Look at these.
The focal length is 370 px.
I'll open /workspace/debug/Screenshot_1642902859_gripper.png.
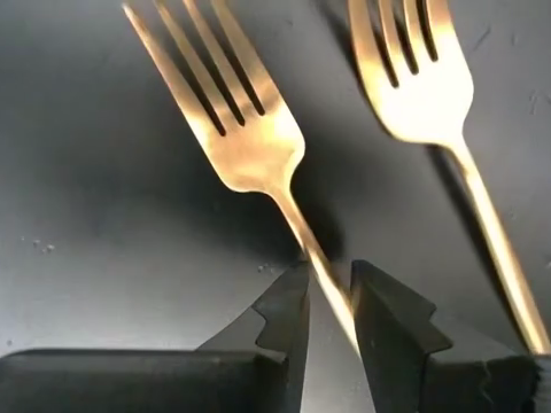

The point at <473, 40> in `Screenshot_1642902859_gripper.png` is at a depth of 0.098m.
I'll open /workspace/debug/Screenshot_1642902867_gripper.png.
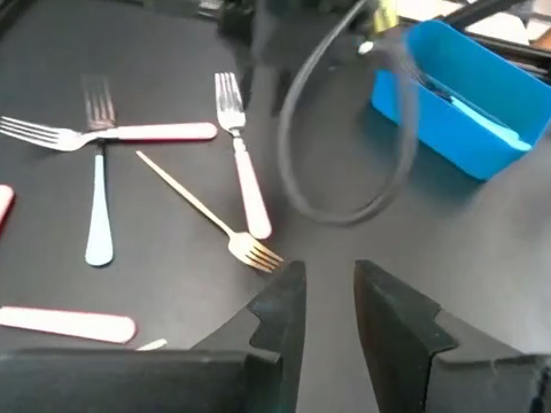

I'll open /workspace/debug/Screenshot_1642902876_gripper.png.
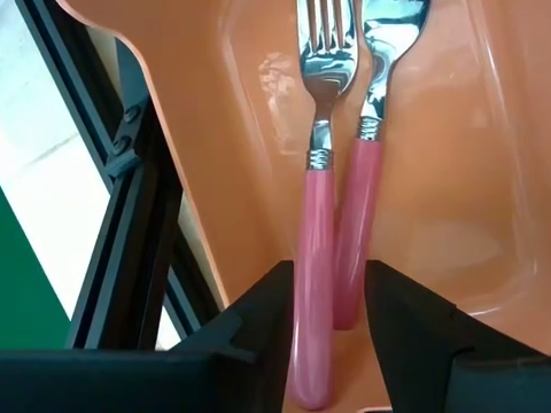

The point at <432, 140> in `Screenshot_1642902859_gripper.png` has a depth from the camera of 0.102m.
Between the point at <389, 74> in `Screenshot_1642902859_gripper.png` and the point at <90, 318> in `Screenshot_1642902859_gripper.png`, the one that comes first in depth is the point at <389, 74> in `Screenshot_1642902859_gripper.png`.
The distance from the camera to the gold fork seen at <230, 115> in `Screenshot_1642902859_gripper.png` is 0.095m.
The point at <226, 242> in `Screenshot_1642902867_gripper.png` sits 0.337m from the camera.
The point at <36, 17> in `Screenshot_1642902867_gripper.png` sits 0.462m from the camera.
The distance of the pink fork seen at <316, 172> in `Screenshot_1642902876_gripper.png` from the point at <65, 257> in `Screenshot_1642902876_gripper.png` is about 0.227m.
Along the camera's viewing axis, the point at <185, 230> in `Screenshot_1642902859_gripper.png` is 0.108m out.
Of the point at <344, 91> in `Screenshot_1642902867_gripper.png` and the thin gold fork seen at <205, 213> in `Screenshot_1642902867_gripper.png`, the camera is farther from the point at <344, 91> in `Screenshot_1642902867_gripper.png`.
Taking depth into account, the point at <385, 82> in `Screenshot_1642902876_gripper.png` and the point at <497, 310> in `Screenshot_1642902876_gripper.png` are 0.114m apart.
